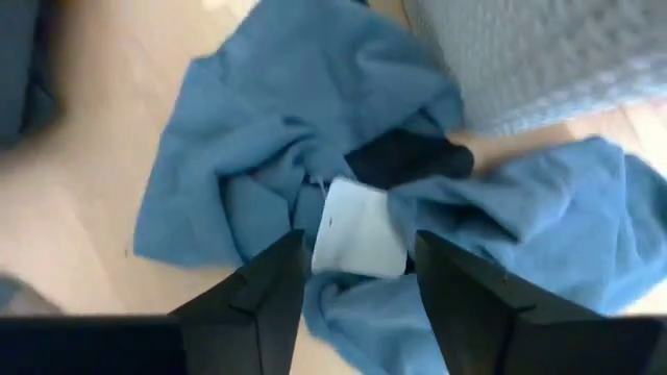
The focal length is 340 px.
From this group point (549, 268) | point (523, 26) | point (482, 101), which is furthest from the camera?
point (549, 268)

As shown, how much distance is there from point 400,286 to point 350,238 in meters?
0.027

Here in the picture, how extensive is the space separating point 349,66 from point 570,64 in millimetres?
87

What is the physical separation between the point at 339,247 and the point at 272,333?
7.2 cm

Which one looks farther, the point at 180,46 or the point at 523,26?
the point at 180,46

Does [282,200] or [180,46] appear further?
[180,46]

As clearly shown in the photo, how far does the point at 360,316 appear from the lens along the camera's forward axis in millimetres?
132

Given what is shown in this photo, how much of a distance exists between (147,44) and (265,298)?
0.167 metres

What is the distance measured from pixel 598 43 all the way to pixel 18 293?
228 millimetres

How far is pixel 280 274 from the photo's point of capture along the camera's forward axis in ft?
0.235

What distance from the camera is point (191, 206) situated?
5.50 inches

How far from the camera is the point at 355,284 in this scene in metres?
0.139

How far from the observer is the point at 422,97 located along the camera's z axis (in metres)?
0.137

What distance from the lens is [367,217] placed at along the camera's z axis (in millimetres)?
138

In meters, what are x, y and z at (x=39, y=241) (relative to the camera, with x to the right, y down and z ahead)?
(-0.143, 0.027, 0.161)

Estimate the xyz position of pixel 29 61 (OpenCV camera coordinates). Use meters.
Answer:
(-0.127, -0.052, 0.140)

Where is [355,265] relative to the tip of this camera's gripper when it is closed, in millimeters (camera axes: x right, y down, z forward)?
(-1, 13, 27)

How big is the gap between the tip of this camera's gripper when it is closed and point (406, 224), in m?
0.033

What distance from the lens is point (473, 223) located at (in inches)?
5.34

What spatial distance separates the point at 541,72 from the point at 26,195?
220mm

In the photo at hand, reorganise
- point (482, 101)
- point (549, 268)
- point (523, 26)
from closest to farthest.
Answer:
point (523, 26) < point (482, 101) < point (549, 268)

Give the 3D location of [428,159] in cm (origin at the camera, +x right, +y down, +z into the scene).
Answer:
(4.3, -1.2, 14.9)

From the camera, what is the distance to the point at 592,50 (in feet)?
0.206

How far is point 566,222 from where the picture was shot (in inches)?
5.77

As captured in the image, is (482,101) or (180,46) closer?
(482,101)

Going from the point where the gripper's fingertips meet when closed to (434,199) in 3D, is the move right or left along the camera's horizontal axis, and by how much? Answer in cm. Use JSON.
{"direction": "right", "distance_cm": 3.0}

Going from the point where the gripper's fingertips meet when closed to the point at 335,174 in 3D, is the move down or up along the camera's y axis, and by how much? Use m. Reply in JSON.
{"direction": "up", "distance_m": 0.024}
